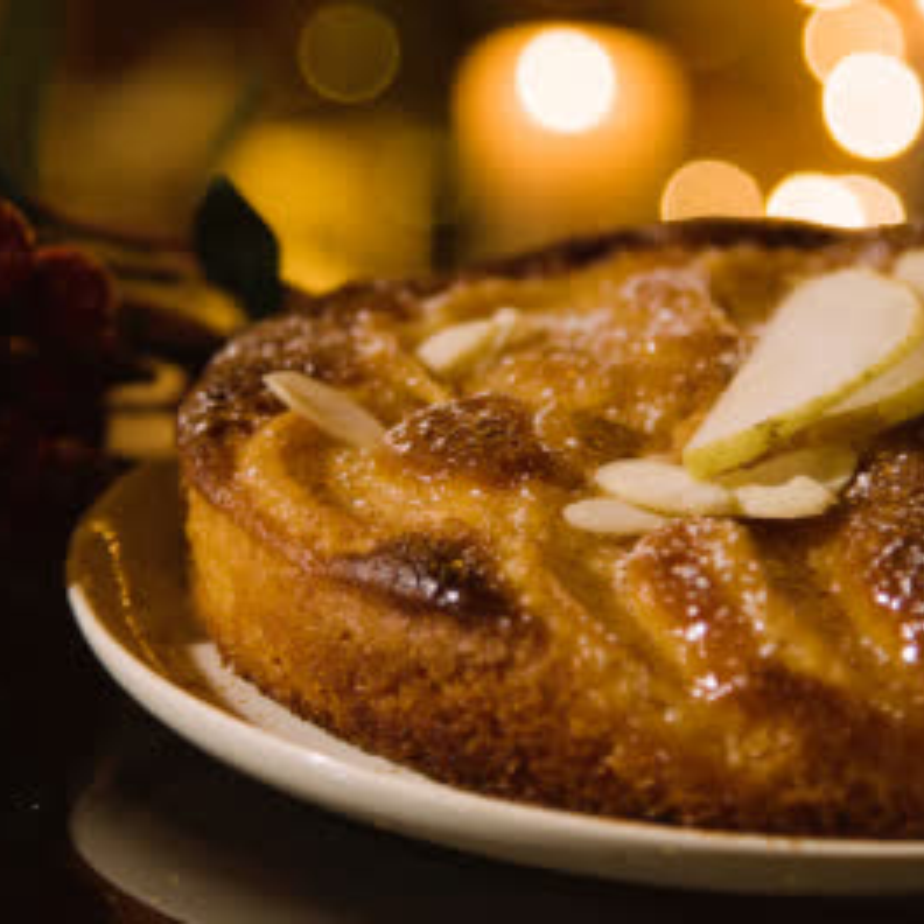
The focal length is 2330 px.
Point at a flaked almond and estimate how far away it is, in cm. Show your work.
Pixel: (796, 467)
Opposite edges: (719, 481), (855, 460)
Span in pixels = sqrt((855 - 719)^2 + (481 - 460)^2) = 138 px
Actual span ≈ 2.4 cm
Depth = focal length * actual span / span in pixels = 2330 * 2.4 / 138 = 40.5 cm
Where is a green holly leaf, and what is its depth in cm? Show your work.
Pixel: (239, 250)
Opposite edges: (208, 187), (267, 313)
Span in pixels = sqrt((267 - 208)^2 + (313 - 187)^2) = 139 px
Actual span ≈ 3.1 cm
Depth = focal length * actual span / span in pixels = 2330 * 3.1 / 139 = 52.0 cm
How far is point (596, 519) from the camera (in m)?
0.397
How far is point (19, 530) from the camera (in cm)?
52.7
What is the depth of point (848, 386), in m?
0.407
